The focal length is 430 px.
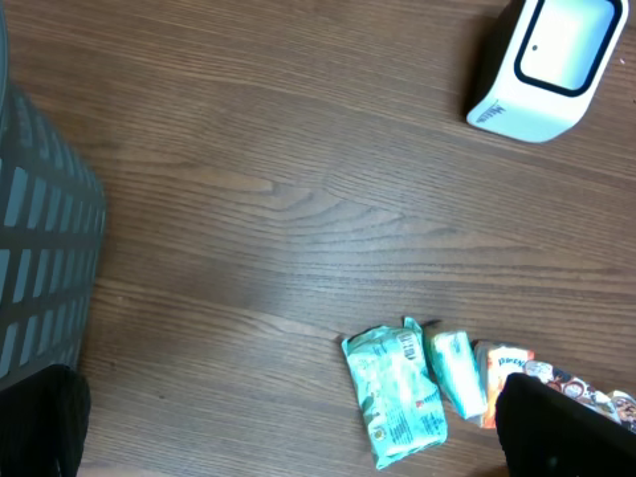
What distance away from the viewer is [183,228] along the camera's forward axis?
391 mm

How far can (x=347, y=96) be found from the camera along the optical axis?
0.42m

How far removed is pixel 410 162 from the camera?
1.414 feet

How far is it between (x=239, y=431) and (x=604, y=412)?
34.4cm

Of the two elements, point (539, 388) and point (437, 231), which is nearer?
point (539, 388)

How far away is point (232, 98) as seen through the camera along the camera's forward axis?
0.40 meters

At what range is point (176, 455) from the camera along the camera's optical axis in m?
0.38

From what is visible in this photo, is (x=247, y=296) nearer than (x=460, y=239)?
Yes

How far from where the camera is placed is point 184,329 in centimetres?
38.8

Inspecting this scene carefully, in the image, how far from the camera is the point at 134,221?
384 millimetres

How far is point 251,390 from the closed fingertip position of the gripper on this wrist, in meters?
0.32

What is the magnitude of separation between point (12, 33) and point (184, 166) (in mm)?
198

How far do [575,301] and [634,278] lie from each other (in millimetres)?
71

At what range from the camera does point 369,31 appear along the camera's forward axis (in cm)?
42.9

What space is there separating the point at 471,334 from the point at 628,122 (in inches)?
11.14

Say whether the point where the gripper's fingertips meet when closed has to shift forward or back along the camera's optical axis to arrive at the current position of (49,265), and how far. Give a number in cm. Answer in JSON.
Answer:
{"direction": "forward", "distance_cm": 14.1}

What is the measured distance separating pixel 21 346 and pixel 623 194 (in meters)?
0.55

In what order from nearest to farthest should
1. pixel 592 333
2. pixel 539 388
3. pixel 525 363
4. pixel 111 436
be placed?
pixel 539 388, pixel 111 436, pixel 525 363, pixel 592 333

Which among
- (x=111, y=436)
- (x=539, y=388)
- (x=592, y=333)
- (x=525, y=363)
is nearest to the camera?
(x=539, y=388)

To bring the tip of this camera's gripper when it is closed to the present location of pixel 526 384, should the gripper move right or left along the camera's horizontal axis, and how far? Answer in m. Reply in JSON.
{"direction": "right", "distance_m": 0.049}

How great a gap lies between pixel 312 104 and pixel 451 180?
0.516 feet

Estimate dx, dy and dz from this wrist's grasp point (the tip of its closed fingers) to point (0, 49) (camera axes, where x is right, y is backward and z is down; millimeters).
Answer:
(-85, -24, -89)

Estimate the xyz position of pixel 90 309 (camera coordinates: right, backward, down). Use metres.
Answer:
(-0.205, -0.374, 0.064)

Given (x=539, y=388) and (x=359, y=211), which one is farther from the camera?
(x=359, y=211)

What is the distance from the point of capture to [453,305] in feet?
1.42

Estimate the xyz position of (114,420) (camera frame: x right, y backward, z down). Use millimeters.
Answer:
(-184, -374, 165)

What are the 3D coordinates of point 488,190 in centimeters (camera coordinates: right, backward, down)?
(17.0, -44.4, -4.9)
